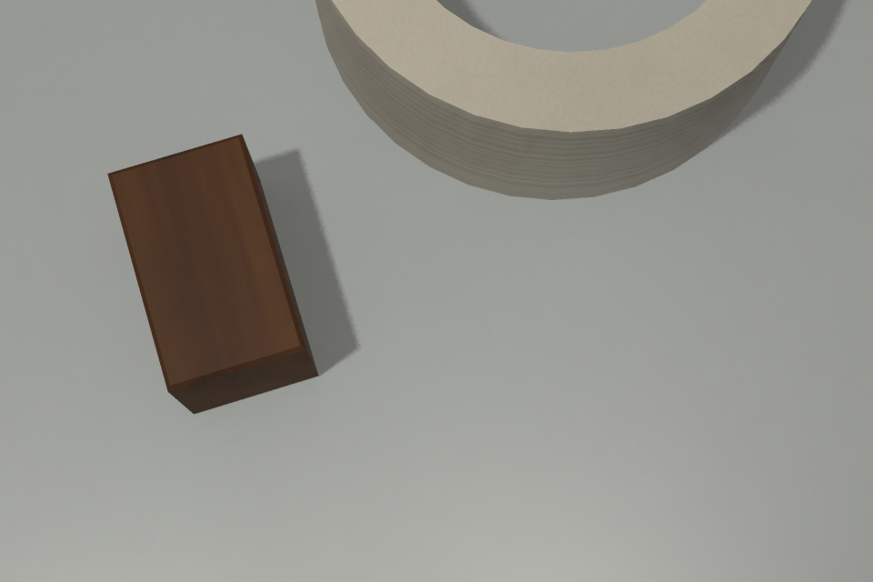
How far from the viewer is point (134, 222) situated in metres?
0.302

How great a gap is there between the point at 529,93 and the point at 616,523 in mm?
94

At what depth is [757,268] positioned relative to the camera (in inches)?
13.20

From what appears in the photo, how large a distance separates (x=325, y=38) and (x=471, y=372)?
8.2 centimetres

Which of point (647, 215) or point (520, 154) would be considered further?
point (647, 215)

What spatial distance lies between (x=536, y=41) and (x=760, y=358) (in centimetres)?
8.7

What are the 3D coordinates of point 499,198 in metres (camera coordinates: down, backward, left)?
(-0.020, -0.339, -0.014)

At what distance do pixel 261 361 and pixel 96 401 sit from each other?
52 millimetres

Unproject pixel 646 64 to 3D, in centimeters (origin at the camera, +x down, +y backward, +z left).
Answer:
(-4.4, -29.5, -4.0)

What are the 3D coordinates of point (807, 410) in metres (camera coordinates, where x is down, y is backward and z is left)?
(0.026, -0.329, -0.080)

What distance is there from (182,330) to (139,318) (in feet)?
0.127

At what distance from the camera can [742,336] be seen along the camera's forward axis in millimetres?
332

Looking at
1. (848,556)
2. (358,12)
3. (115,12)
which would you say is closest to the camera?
(358,12)

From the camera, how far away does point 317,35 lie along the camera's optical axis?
1.138 ft

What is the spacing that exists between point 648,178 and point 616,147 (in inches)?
1.38

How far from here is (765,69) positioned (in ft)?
1.018

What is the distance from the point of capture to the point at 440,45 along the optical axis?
11.63 inches

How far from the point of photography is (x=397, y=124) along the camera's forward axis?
0.326 m

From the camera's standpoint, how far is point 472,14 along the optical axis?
0.348m

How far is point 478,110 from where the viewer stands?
293 mm

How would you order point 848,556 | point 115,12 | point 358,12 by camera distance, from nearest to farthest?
point 358,12 < point 848,556 < point 115,12

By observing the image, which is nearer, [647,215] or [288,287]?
[288,287]
